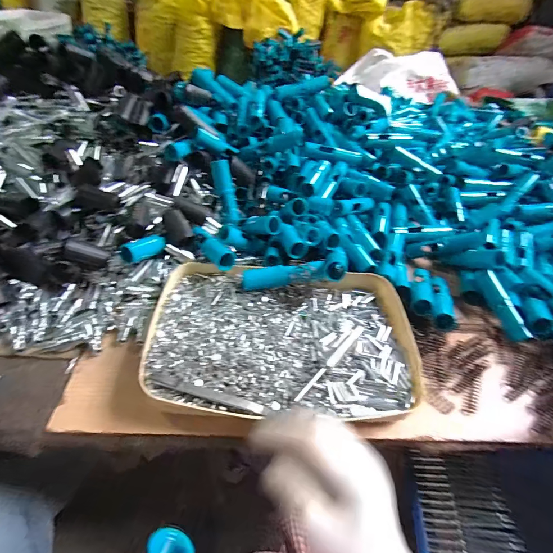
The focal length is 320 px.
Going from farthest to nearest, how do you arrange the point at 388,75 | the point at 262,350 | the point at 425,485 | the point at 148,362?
the point at 388,75
the point at 425,485
the point at 262,350
the point at 148,362

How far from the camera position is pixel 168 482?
703 mm

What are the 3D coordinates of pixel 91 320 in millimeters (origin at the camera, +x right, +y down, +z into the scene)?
(-255, 61, 439)

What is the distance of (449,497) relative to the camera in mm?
513

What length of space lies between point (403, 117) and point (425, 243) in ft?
1.659

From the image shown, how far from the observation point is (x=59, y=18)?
6.076ft

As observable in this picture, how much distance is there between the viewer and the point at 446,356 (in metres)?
0.456

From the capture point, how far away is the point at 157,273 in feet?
1.613

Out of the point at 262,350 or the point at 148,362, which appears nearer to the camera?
the point at 148,362

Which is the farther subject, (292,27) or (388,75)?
(292,27)

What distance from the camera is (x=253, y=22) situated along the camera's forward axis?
221.0cm

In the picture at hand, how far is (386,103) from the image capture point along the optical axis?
74.3cm

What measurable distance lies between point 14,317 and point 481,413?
63.2 cm

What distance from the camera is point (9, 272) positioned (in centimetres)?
44.3

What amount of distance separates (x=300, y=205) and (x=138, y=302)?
293 millimetres

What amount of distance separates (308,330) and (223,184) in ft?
1.040

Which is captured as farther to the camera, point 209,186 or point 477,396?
point 209,186

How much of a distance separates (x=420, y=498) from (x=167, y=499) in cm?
52.1

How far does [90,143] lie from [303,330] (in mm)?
568

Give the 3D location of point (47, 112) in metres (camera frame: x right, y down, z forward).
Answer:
(-0.451, -0.323, 0.626)

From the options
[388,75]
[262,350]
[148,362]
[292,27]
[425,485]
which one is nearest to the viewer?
[148,362]

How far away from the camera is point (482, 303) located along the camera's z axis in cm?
52.8

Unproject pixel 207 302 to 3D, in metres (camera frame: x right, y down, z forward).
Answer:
(-0.100, 0.037, 0.459)
